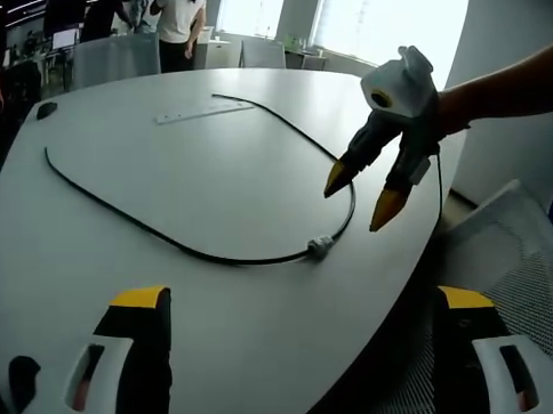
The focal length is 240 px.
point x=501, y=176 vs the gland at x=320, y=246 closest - the gland at x=320, y=246
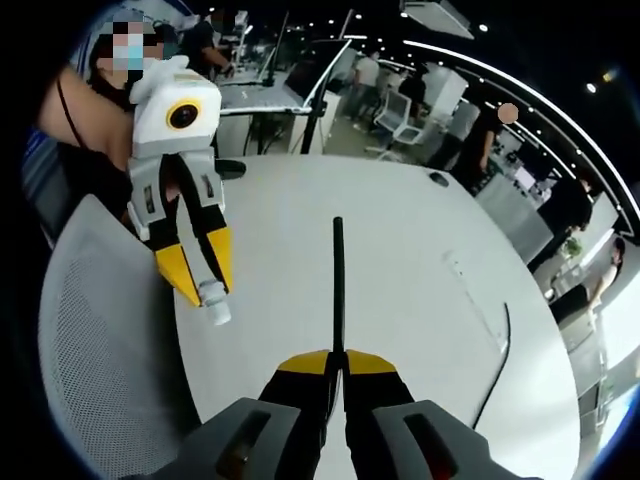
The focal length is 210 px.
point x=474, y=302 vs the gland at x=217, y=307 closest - the gland at x=217, y=307
